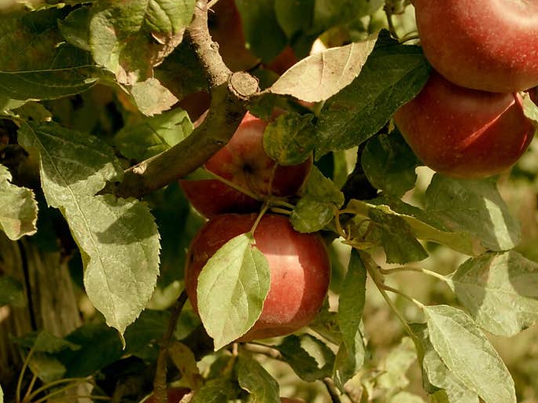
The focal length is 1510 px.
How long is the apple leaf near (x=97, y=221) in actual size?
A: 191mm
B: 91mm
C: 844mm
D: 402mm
B
